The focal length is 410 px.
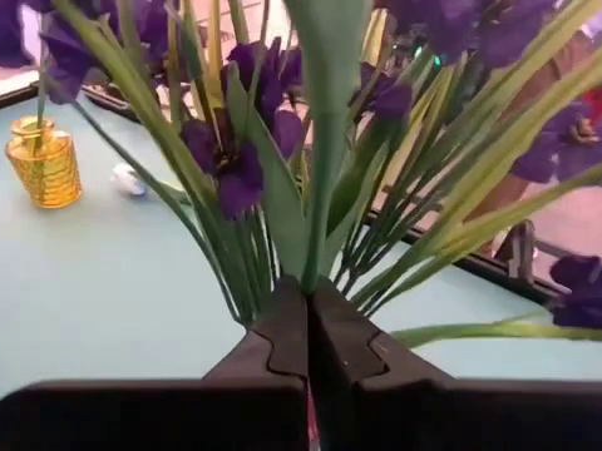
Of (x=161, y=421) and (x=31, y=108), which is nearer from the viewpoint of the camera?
(x=161, y=421)

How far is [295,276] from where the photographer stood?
0.370 ft

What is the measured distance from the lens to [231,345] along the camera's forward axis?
1.206ft

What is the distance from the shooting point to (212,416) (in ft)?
0.11

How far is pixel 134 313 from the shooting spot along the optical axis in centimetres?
37.9

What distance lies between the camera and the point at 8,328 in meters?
0.35

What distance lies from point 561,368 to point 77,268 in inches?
18.89

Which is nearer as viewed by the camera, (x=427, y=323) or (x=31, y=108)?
(x=427, y=323)

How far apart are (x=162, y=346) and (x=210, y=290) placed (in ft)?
0.25

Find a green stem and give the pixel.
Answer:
[325,188]

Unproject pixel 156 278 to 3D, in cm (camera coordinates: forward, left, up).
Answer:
(41.5, 15.3, -5.6)

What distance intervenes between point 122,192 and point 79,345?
0.23m

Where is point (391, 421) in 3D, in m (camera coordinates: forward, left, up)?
(0.050, -0.011, -0.024)

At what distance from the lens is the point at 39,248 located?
0.42 meters

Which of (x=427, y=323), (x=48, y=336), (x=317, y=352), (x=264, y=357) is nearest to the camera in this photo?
(x=264, y=357)

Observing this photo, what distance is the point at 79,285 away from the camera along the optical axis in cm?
39.4

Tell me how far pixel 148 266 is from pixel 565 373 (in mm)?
413

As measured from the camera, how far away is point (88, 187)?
1.678 ft
